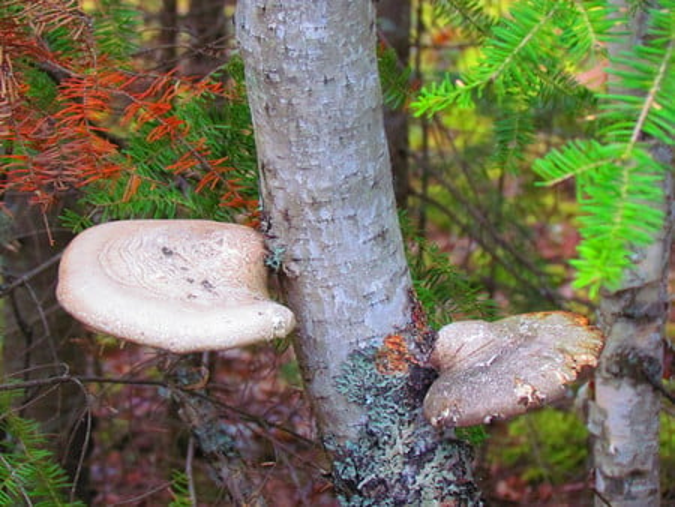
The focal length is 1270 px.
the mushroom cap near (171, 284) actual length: 16 centimetres.
